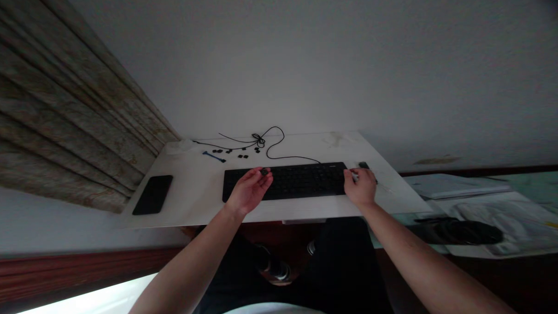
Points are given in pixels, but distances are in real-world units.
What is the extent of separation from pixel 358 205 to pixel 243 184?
0.310 metres

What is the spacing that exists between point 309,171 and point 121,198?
1.948ft

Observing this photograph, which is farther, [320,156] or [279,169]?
[320,156]

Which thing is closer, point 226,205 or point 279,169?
point 226,205

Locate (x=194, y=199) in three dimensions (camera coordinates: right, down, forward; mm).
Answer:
(-258, 174, 410)

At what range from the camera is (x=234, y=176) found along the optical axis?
0.468m

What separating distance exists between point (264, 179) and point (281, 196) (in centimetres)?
11.3

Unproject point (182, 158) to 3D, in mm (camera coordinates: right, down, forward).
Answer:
(-382, 11, 523)

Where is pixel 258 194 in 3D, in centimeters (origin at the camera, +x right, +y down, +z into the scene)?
(-5.2, 11.9, 34.1)

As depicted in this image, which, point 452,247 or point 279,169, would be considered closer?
point 279,169

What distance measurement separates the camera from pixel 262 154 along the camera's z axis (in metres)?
0.567

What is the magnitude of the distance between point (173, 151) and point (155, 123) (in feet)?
0.492

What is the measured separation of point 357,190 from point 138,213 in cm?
62.7

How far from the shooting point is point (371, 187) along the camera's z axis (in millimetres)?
414

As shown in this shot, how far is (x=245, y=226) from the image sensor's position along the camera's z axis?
87.5cm

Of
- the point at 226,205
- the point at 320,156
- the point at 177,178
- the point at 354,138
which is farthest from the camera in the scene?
the point at 354,138

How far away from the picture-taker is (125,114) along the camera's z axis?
362 mm

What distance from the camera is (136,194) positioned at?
40.9 centimetres

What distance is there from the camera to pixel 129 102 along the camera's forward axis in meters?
0.364

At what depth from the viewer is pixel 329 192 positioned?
0.461 meters

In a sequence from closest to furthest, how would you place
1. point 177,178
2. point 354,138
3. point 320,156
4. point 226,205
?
point 226,205
point 177,178
point 320,156
point 354,138

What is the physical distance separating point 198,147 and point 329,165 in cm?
52.4

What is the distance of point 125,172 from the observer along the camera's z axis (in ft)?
1.265
